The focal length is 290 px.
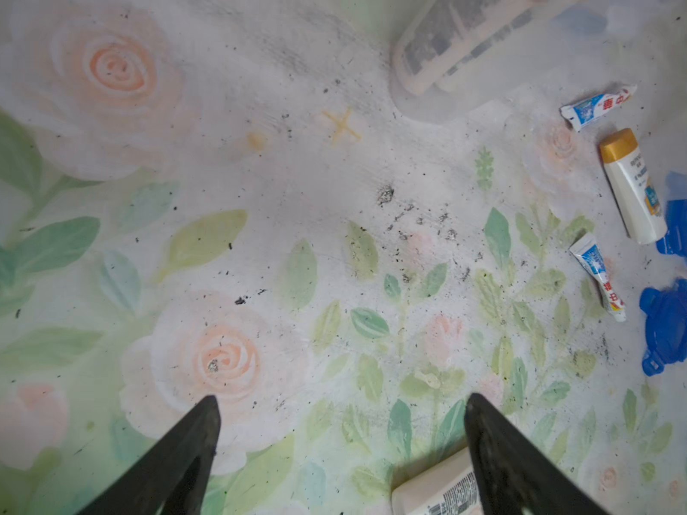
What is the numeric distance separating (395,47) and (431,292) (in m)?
0.185

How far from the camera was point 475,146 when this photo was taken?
0.256 metres

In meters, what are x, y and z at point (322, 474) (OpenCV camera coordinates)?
(-0.015, 0.150, 0.218)

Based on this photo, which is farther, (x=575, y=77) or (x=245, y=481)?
(x=575, y=77)

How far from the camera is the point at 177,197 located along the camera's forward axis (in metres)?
0.178

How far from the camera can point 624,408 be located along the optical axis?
1.143ft

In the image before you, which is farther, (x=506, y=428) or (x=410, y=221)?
(x=410, y=221)

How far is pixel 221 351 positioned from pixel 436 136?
0.226 m

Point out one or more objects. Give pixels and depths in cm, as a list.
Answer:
- loose bottle (633, 187): 30.5 cm

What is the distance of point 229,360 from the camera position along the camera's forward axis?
0.630 ft

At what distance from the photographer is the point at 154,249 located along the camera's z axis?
17.5 cm

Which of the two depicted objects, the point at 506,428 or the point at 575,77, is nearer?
the point at 506,428

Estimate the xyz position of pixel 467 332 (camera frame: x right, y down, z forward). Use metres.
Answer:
(0.111, 0.063, 0.260)

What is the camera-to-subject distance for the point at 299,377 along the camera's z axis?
0.208 m

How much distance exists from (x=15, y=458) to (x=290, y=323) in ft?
0.511

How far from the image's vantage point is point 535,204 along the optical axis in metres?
0.285

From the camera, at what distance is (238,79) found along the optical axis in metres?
0.187
